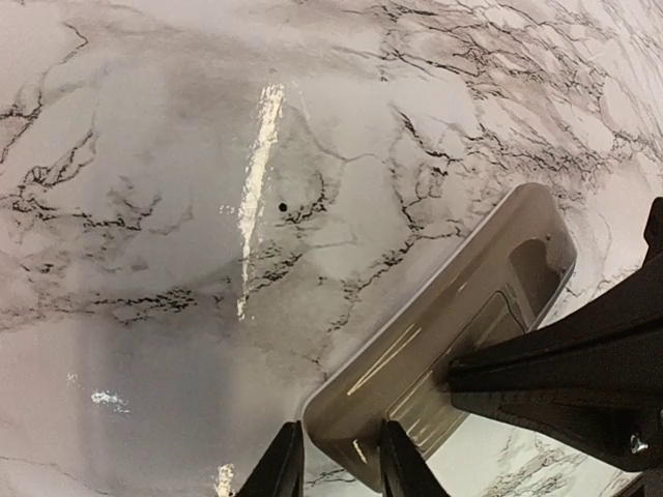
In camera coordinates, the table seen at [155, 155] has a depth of 9.3 centimeters.
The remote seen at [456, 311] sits 10.6 centimeters from the camera.
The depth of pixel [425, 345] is 10.2 centimeters.
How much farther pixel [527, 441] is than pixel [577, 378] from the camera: 8.5 centimeters.
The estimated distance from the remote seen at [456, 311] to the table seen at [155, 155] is 10.5 centimeters.
